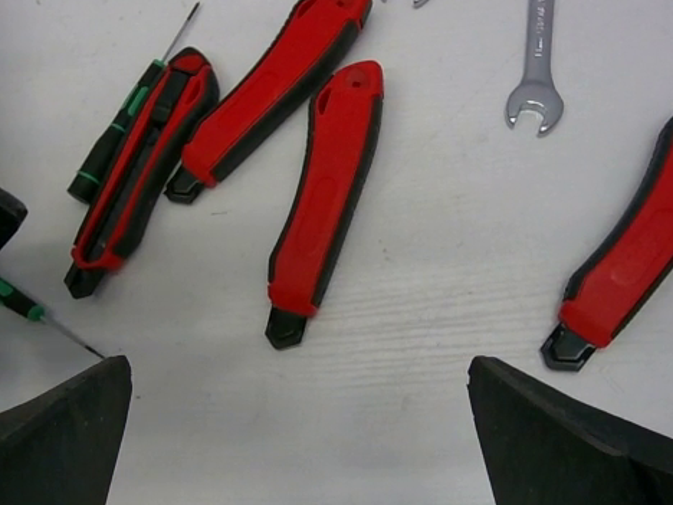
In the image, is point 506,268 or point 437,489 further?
point 506,268

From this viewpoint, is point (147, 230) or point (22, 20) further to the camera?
point (22, 20)

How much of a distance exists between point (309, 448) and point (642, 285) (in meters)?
0.172

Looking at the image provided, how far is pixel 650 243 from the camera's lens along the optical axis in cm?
26.7

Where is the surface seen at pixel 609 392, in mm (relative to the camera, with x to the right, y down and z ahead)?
(127, 65, 267)

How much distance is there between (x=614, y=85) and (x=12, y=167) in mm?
353

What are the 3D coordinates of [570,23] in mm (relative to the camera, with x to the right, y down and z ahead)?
(128, -126, 326)

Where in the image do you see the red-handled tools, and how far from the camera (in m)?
[325,197], 0.292 m

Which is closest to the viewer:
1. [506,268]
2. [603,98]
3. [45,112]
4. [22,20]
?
[506,268]

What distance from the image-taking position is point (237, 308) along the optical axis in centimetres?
29.9

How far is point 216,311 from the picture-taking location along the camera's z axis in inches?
11.82

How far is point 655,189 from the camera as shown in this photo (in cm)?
27.4

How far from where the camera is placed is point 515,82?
1.050ft

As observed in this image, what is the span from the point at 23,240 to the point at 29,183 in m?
0.037

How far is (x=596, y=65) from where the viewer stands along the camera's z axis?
12.47 inches

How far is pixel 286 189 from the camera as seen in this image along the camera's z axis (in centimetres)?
31.7

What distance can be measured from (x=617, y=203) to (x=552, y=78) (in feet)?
0.255

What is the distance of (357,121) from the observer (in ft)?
0.988
